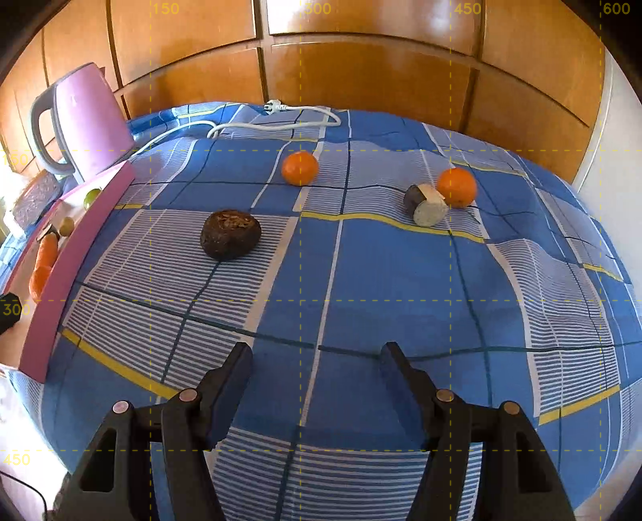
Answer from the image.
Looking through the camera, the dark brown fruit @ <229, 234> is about 15.3 cm away.
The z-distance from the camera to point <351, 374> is 11.3 cm.
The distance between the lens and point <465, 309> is 13.1 cm.
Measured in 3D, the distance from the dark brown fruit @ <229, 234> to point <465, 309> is 15.7 cm.
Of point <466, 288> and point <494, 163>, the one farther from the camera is point <494, 163>.
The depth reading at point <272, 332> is 12.9 cm.
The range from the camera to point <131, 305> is 13.6 cm.
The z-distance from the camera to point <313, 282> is 15.0 cm.
